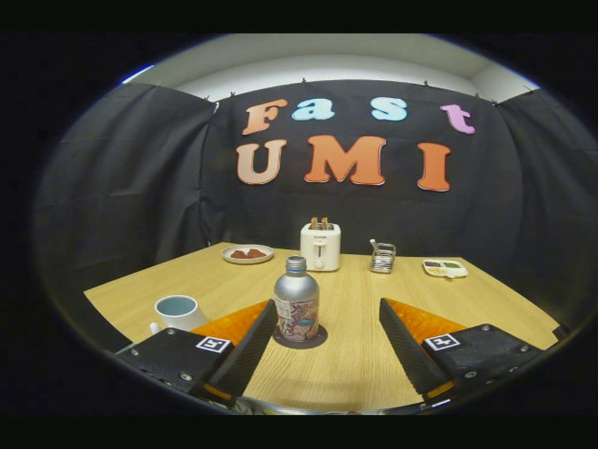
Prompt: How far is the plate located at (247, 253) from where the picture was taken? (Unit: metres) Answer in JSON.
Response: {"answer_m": 0.876}

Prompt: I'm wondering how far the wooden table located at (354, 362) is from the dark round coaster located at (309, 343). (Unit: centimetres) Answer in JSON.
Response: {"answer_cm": 9.1}

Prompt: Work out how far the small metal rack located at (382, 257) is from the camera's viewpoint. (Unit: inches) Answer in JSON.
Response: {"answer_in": 26.5}

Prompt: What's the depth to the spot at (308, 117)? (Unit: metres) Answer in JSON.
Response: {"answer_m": 0.925}

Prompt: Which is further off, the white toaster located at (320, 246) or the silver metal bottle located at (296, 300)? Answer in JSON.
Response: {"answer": "white toaster"}

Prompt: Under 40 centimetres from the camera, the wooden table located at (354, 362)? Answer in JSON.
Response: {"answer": true}

